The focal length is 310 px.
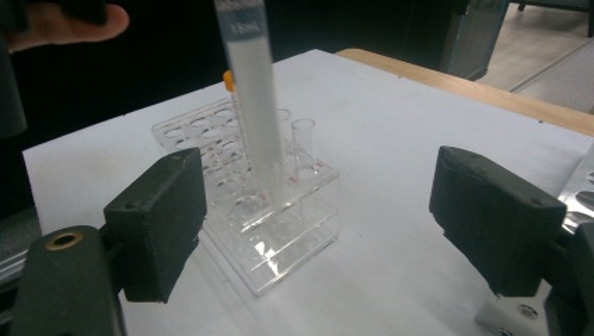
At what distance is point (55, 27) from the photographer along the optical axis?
124 millimetres

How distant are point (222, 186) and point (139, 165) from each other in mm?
185

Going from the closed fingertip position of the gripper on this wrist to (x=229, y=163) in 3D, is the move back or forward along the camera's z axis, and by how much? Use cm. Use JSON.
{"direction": "forward", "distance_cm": 11.6}

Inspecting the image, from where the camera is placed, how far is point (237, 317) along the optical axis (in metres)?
0.20

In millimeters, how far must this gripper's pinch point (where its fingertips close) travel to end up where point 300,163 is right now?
100

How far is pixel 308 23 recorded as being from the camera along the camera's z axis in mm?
1147

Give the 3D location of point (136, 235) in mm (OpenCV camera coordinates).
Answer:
(-35, 15, 66)

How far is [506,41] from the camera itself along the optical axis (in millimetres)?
2546

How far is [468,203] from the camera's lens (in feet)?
0.28

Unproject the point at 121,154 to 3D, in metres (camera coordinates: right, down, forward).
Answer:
(-0.209, -0.016, 0.362)

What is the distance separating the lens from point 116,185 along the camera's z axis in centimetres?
31.9

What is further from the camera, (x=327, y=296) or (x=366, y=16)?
(x=366, y=16)

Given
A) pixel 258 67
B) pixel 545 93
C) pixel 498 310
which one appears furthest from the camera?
pixel 545 93

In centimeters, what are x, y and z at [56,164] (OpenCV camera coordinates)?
(-27.9, -0.4, 35.2)

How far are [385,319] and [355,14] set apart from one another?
1.36 metres

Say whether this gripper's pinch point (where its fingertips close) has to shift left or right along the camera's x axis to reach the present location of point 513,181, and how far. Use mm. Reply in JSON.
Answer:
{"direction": "right", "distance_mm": 46}

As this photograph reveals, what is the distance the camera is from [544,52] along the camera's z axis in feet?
7.64

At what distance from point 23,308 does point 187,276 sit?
0.651 ft

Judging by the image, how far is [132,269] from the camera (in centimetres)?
6.9

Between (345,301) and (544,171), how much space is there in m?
0.24

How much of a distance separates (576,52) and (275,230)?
3.08 m

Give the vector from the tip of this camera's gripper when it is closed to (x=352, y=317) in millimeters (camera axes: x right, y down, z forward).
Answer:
(28, 92, 88)

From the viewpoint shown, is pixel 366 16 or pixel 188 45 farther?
pixel 366 16

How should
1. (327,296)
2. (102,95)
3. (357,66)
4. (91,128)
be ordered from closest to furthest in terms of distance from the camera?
1. (327,296)
2. (91,128)
3. (357,66)
4. (102,95)

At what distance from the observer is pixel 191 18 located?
0.78m

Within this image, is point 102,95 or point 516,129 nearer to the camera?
point 516,129

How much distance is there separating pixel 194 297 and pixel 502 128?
14.67 inches
